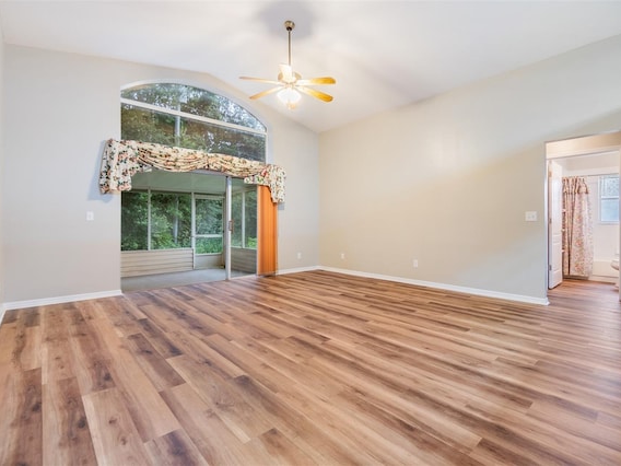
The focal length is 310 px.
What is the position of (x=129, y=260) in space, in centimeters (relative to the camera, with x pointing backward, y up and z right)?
(-725, -66, -426)

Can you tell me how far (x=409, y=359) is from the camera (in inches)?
93.1

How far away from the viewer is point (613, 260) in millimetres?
5439

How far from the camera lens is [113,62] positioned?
4.58m

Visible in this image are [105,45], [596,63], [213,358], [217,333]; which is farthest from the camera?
[105,45]

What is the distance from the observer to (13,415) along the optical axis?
66.5 inches

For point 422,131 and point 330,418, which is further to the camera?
point 422,131

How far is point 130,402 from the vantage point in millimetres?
1804

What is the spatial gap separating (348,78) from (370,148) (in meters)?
1.48

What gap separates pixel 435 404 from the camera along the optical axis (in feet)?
5.82

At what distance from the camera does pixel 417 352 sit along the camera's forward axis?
2.49 metres

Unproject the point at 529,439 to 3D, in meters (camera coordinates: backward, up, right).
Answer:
(-1.48, -1.00, 1.06)

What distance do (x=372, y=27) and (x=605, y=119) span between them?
9.57ft

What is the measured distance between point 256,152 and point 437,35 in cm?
386

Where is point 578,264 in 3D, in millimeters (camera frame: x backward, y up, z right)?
(-5805, -595, 5113)

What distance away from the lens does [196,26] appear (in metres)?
4.03

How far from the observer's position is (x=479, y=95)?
14.8 feet

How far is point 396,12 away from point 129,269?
23.9 feet

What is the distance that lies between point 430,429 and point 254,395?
1.01m

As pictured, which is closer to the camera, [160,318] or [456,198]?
[160,318]

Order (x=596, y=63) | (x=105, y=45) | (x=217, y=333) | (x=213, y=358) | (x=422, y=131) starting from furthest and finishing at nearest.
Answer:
(x=422, y=131)
(x=105, y=45)
(x=596, y=63)
(x=217, y=333)
(x=213, y=358)

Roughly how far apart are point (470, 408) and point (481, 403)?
107 millimetres
